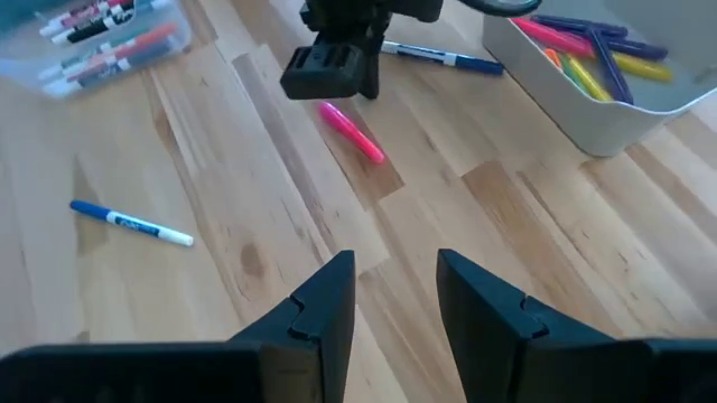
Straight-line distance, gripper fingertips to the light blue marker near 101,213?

About 13.9 inches

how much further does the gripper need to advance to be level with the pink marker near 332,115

About 10.3 inches

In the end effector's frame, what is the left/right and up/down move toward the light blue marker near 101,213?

Left by 10.4 inches, down by 3.0 inches

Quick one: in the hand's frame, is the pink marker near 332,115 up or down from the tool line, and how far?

Up by 0.4 inches

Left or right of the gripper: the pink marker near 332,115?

Left

